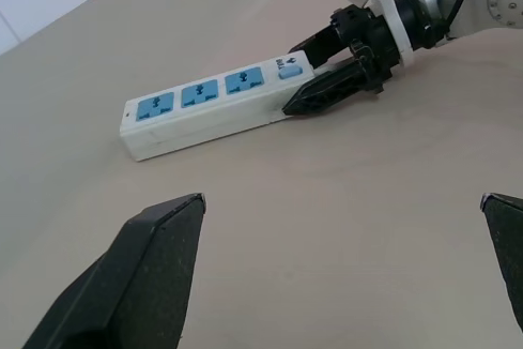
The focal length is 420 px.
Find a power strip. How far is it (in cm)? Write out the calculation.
Location: (234, 101)
Edges: (120, 134), (312, 79)
Size in the image = √((312 - 120)² + (134 - 79)²) = 200 px
True size ≈ 17.6 cm
Depth = focal length · true size / size in the image = 420 · 17.6 / 200 = 37.0 cm
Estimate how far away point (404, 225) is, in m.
0.29
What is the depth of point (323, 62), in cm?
40.0
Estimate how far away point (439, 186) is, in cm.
30.8
